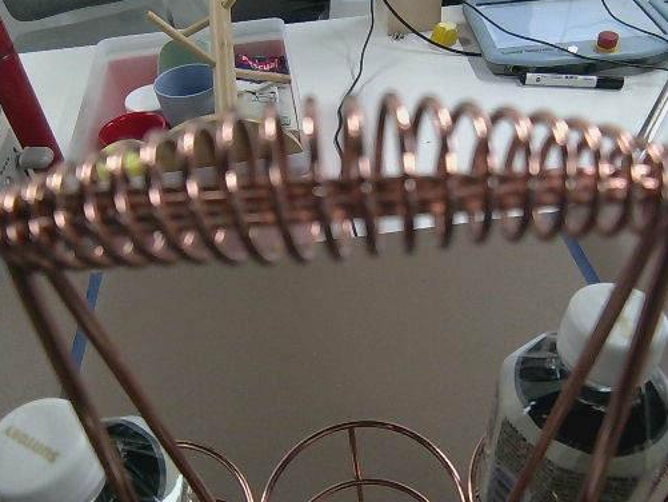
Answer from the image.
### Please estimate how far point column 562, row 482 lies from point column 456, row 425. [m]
0.205

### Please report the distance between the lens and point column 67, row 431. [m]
0.174

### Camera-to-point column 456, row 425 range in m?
0.404

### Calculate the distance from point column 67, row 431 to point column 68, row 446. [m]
0.005

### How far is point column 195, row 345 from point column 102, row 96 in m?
0.417

